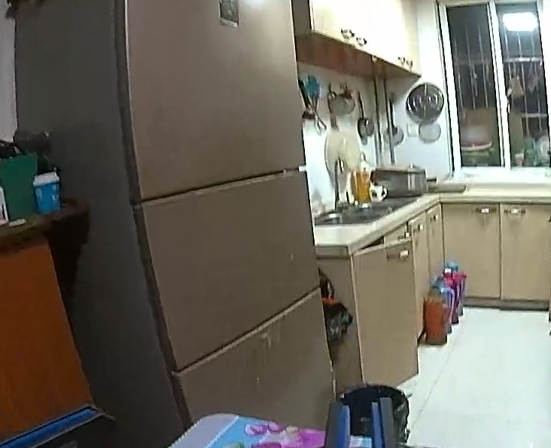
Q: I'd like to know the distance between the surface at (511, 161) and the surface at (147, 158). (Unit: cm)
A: ~303.7 centimetres
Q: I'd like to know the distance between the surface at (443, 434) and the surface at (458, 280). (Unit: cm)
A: ~126.1 centimetres
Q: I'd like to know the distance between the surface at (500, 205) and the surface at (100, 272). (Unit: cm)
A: ~250.5 centimetres
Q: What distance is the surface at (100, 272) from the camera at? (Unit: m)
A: ~1.004 metres
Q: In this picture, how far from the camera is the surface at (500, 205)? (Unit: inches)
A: ~106.4 inches
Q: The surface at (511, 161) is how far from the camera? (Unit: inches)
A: ~123.2 inches
